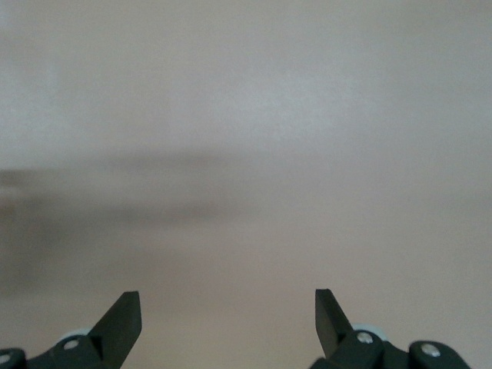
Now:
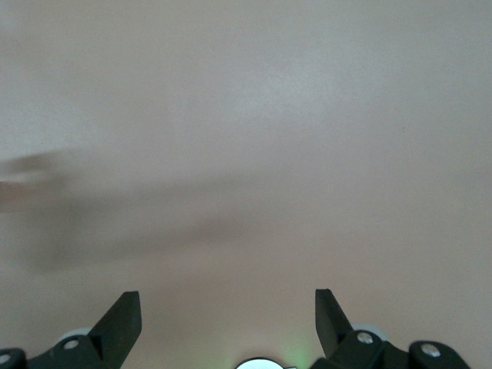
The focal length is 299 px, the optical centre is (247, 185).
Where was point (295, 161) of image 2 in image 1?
[293, 213]
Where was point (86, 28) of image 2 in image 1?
[89, 40]
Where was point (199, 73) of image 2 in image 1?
[206, 107]
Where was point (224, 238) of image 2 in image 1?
[207, 281]
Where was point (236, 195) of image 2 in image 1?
[226, 239]
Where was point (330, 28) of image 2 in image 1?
[349, 84]
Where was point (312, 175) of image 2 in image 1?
[308, 230]
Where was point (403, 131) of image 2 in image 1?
[405, 199]
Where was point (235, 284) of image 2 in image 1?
[211, 329]
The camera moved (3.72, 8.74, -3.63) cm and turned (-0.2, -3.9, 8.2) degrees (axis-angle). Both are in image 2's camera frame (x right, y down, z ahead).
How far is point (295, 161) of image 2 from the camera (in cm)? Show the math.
Match in image 1: (293, 213)
Lens distortion: small
Corrected for the turn = (293, 213) rotated by (0.2, 3.9, -8.2) degrees = (318, 204)
Parallax in y = 204 − 161 = 43 px
Pixels from centre = 204 − 185 = 19 px
Depth = (focal length × move down − pixels from centre × move ahead) / parallax = (299 × 8.74 − 19 × (-3.63)) / 43 = (2613.26 − (-68.97)) / 43 = 2682.23 / 43 = 62.4 cm
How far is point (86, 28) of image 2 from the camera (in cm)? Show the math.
Match in image 1: (89, 40)
Lens distortion: small
Corrected for the turn = (89, 40) rotated by (0.2, 3.9, -8.2) degrees = (96, 66)
Parallax in y = 66 − 28 = 38 px
Pixels from centre = 66 − 185 = -119 px
Depth = (focal length × move down − pixels from centre × move ahead) / parallax = (299 × 8.74 − (-119) × (-3.63)) / 38 = (2613.26 − 431.97) / 38 = 2181.29 / 38 = 57.4 cm
